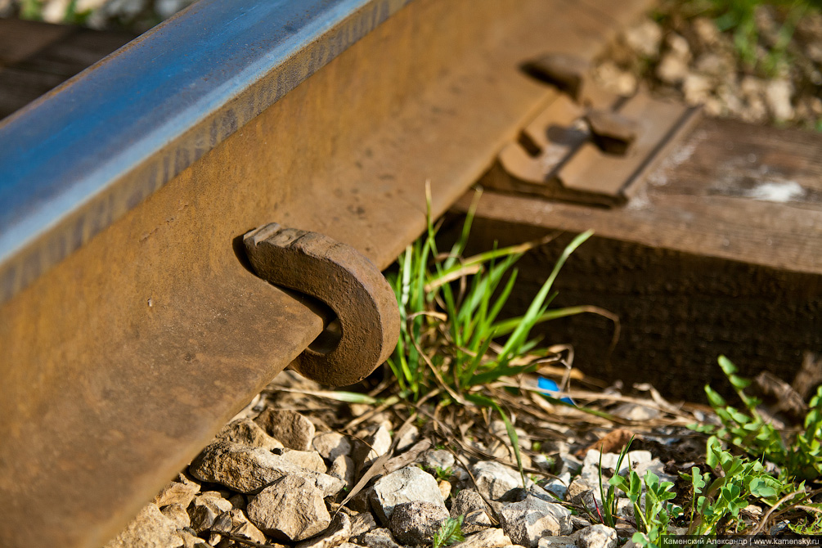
farther target (the green grass blade near (539, 301), the rusty rail anchor clip): green grass blade
which farther the clump of grass near (469, 321) or the white stone near (289, 509): clump of grass
pixel (174, 335)/pixel (415, 171) farther from lens: pixel (415, 171)
pixel (631, 279) depth from viewpoint (centimeters): 76
distance from camera to pixel (713, 152) (centimeters): 82
the rusty rail anchor clip near (334, 290) to the clump of grass near (469, 321) straight line (centimeters): 18
